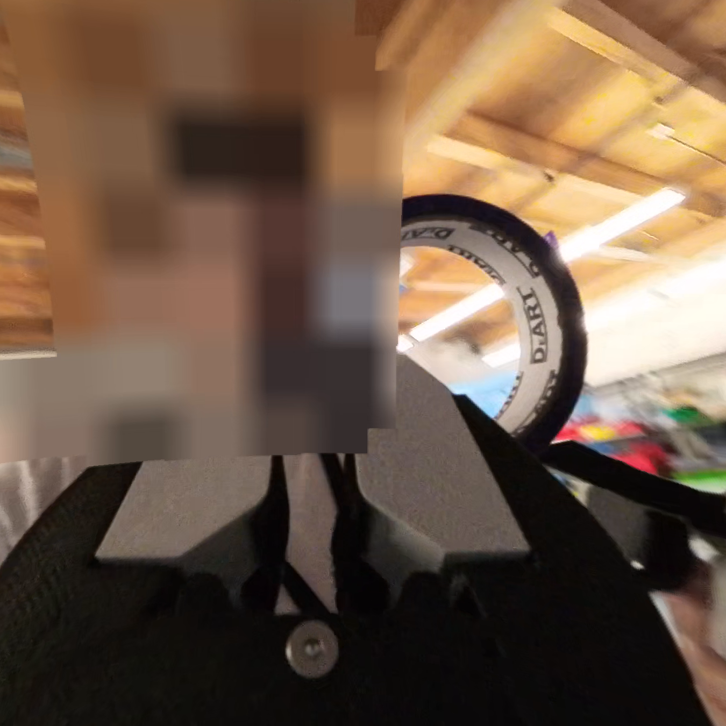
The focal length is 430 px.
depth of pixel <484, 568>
About 0.066 m.
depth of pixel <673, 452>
About 5.327 m.
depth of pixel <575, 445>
About 0.210 m.
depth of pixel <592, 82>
About 3.033 m.
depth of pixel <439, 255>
About 5.051 m.
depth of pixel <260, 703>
About 0.046 m.
